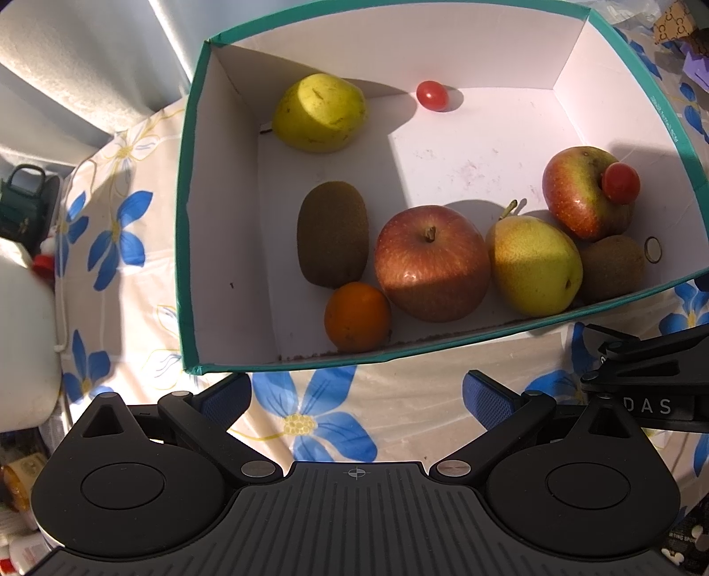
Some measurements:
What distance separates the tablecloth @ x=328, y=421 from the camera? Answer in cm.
21.2 centimetres.

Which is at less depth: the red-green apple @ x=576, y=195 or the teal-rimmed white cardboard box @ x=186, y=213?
The teal-rimmed white cardboard box.

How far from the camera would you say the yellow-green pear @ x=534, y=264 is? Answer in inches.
6.2 inches.

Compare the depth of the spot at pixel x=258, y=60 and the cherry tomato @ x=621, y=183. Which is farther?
The spot at pixel x=258, y=60.

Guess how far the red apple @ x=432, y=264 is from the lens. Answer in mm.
162 millimetres.

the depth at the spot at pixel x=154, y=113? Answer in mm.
285 millimetres.

